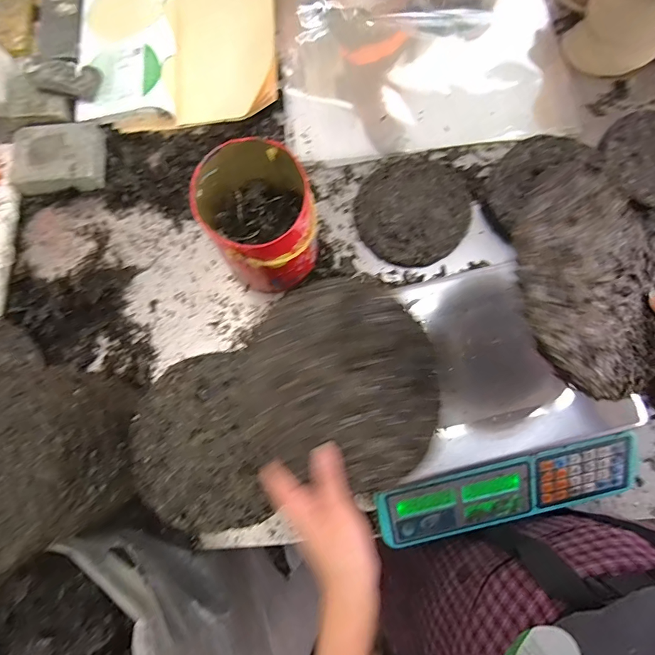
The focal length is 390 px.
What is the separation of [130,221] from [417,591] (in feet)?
2.488

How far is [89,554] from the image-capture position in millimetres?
480

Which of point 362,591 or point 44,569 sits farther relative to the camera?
point 44,569

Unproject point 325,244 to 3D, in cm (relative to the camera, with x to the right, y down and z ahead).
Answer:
(-0.4, -15.2, 71.6)

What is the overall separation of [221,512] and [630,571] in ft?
1.282

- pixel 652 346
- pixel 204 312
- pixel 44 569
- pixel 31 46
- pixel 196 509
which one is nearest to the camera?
pixel 652 346

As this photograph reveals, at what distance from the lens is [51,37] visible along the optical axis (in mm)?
801

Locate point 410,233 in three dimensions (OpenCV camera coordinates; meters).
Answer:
(0.147, -0.167, 0.699)

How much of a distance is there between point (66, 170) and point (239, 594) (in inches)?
30.79

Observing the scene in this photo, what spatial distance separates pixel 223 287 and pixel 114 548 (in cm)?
41.3

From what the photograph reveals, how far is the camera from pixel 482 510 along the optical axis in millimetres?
491

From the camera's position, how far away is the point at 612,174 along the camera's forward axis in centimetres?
70.6

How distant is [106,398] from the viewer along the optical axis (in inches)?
19.80

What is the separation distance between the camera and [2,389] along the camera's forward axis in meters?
0.386

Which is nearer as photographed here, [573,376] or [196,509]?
[573,376]

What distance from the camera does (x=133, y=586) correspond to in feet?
1.546

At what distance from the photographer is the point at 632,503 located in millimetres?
594

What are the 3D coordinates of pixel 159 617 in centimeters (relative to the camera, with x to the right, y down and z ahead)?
(-19.7, 34.0, 46.1)

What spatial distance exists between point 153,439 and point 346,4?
3.440 ft

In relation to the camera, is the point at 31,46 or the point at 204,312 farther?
the point at 31,46

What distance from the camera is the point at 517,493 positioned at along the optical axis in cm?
49.3

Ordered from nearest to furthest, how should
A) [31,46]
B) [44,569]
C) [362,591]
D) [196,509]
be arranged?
[362,591]
[196,509]
[44,569]
[31,46]

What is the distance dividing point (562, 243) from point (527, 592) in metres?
0.307
